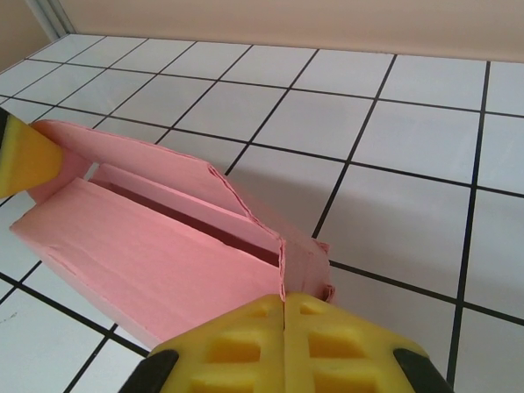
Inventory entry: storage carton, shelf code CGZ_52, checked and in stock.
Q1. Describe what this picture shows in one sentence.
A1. A pink cardboard-like box with an open top sits on a white tiled surface with dark grout lines, with yellow gripper fingers at the bottom and another yellow piece at the left edge.

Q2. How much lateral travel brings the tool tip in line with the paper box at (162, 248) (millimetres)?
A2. Roughly 48 mm left.

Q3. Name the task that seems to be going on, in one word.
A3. Grasping

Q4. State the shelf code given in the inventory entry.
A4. CGZ_52

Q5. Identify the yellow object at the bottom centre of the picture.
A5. Yellow gripper fingers

